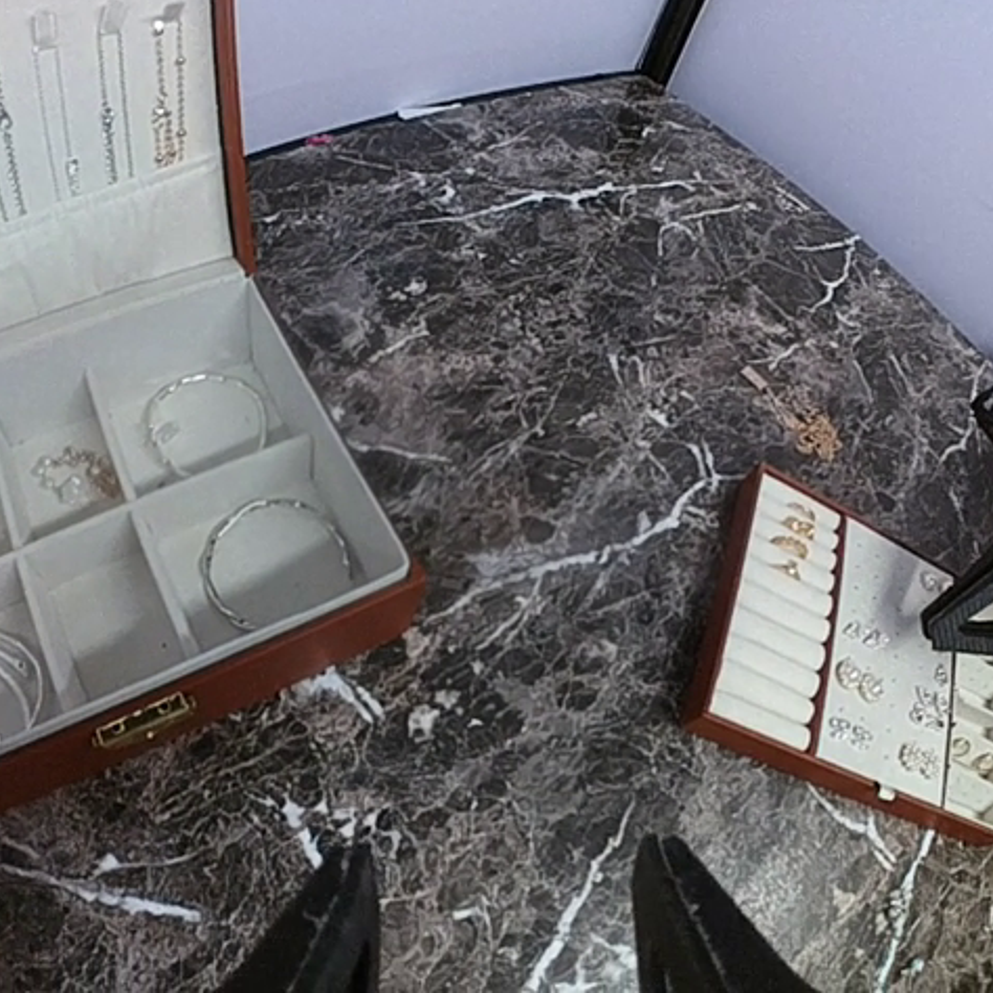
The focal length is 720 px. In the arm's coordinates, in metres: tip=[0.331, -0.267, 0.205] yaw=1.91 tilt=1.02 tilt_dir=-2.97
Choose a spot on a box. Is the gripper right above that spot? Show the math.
Box: at (153, 721)
Going straight down, the gripper lands at: (384, 898)
Error right in the image ≈ -0.086 m
Error up in the image ≈ 0.051 m
Image right, in the arm's axes = (cos(yaw), sin(yaw)) = (cos(1.91), sin(1.91)) = (-0.333, 0.943)
Image up, in the arm's axes = (-sin(yaw), cos(yaw)) = (-0.943, -0.333)
Move = error right · image right + error up · image up = -0.086 · (-0.333, 0.943) + 0.051 · (-0.943, -0.333) = (-0.019, -0.098) m
New position = tip + move = (0.331, -0.267) + (-0.019, -0.098) = (0.312, -0.365) m
Length of the move = √((-0.019)² + (-0.098)²) = 0.100 m
Lined up (within 0.02 m)? 0.100 ≥ 0.02, so no
